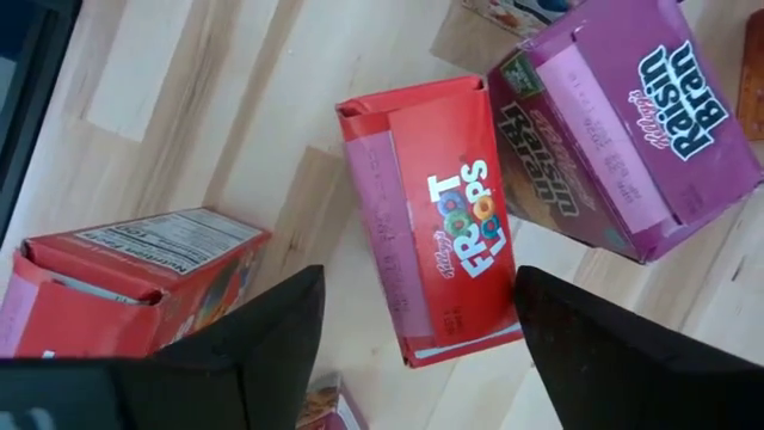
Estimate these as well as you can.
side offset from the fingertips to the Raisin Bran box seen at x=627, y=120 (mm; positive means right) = 53
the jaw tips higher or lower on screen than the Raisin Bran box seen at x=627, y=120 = lower
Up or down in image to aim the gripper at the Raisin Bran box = up
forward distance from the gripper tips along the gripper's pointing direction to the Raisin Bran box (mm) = 8
